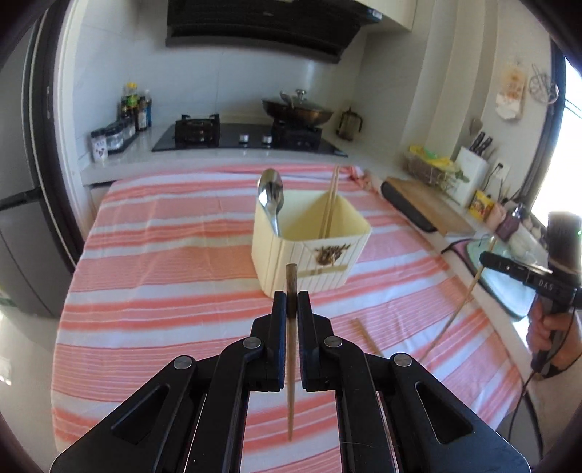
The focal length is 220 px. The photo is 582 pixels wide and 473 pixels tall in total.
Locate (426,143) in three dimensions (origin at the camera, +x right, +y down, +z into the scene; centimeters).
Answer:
(69.4, -49.1, 90.8)

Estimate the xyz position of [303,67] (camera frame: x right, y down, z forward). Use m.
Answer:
(0.077, -0.941, 0.955)

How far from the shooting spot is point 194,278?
0.350 m

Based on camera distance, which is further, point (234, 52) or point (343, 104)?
point (343, 104)

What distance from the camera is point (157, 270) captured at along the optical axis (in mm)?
341

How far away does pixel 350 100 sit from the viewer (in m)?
1.145

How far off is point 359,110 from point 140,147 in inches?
44.51

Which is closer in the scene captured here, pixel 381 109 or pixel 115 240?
pixel 115 240

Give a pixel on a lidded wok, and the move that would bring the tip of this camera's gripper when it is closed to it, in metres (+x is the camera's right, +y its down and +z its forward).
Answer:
[298, 110], offset (0.034, -0.532, 0.628)

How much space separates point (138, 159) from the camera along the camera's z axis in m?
0.554

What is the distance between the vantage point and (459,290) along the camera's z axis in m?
0.427

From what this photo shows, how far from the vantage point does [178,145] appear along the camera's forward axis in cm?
66.6

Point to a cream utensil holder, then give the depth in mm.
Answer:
(309, 247), 292 mm

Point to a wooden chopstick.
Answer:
(291, 350)

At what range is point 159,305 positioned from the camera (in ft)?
0.963

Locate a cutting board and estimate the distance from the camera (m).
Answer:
[430, 203], 0.635 m

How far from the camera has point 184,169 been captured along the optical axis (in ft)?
1.941

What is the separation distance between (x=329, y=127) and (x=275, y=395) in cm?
136.5

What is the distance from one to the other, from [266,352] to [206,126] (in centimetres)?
90.2

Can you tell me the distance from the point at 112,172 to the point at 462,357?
1.013 m
